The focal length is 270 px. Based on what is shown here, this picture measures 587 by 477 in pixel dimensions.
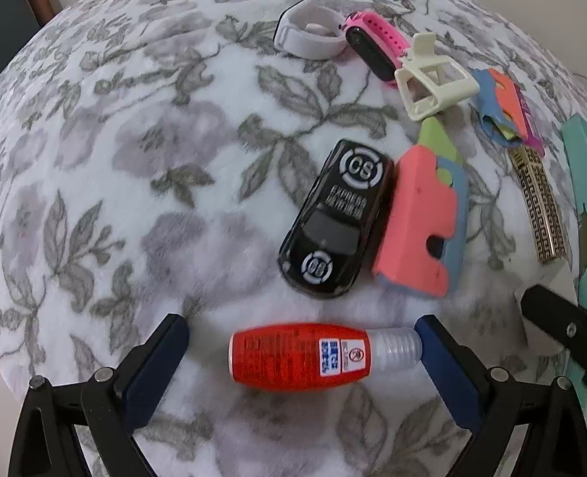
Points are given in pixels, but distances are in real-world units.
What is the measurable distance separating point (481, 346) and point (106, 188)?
0.736 ft

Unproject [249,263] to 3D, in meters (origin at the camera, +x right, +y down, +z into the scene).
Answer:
(-0.020, 0.011, 0.120)

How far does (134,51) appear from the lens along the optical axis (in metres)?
0.165

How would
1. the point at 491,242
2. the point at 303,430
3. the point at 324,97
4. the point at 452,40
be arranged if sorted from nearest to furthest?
the point at 303,430
the point at 491,242
the point at 324,97
the point at 452,40

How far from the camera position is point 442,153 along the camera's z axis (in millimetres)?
124

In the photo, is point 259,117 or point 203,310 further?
point 259,117

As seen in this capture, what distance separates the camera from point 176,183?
130mm

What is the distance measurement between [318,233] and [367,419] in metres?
0.088

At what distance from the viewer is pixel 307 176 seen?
0.432 feet

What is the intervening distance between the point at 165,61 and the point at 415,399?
10.48 inches

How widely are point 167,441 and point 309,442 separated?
68 mm

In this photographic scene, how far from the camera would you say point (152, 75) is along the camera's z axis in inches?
6.04

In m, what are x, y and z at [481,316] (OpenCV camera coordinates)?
(0.098, 0.041, 0.115)

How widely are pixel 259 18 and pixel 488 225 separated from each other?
231mm

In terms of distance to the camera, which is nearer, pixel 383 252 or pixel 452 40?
pixel 383 252

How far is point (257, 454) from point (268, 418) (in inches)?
0.83

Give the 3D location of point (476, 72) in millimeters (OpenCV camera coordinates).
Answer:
(146, -134, 151)

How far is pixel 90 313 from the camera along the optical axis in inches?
4.32

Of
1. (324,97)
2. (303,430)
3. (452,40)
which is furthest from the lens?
(452,40)

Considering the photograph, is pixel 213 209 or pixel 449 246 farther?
pixel 213 209

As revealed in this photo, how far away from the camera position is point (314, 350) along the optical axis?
91mm

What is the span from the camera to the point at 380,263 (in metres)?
0.106

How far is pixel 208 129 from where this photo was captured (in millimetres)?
139
